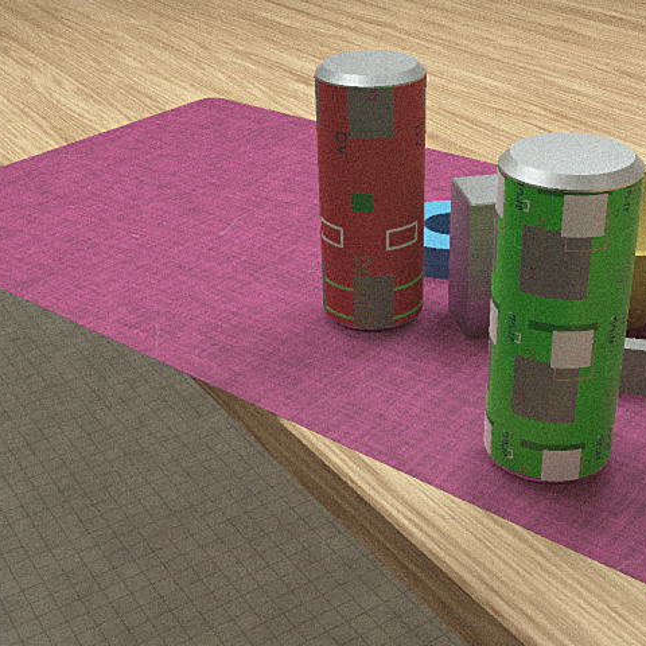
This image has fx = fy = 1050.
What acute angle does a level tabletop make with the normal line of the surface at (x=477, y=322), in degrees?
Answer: Roughly 0°.
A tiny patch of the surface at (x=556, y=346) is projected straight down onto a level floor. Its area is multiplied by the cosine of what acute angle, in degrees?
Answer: Roughly 90°.
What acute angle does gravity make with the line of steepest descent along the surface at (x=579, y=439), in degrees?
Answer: Roughly 0°.
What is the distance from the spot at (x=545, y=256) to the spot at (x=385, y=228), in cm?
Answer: Roughly 14 cm.
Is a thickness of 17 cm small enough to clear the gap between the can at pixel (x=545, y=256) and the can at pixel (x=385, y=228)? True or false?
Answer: False.
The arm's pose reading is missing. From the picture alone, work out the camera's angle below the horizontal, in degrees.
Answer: Roughly 29°.
